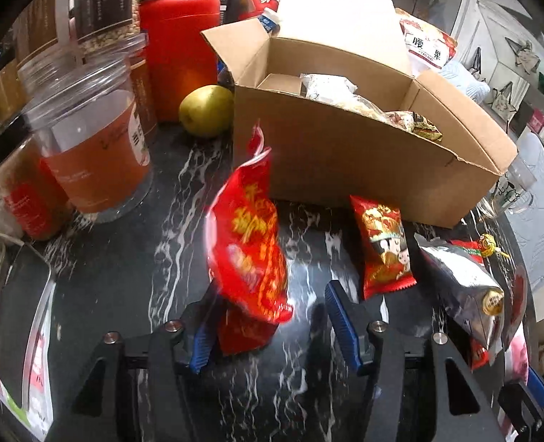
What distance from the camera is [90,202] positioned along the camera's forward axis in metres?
0.118

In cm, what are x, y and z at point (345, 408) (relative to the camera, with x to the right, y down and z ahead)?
(4.3, 11.0, 8.9)

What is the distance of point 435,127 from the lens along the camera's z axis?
0.205 meters

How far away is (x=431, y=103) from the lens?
0.213 metres

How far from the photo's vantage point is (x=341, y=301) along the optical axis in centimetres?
9.4

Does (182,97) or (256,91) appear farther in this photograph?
(182,97)

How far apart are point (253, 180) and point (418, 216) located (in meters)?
0.167

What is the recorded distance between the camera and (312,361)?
0.351ft

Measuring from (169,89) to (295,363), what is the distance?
25.8cm

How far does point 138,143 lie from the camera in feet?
0.429

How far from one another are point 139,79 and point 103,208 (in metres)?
0.116

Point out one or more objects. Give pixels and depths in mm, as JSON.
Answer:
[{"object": "red packet", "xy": [251, 245], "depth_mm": 78}, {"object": "pear", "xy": [206, 111], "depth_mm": 173}]

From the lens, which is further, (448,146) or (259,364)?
(448,146)

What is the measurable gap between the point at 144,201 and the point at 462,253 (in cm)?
25.3

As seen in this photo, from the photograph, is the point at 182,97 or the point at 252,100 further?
the point at 182,97

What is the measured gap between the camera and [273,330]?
109 mm

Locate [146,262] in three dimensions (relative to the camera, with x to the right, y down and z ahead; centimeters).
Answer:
(-8.4, 2.7, 12.8)

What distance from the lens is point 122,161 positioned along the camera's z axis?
0.389 ft
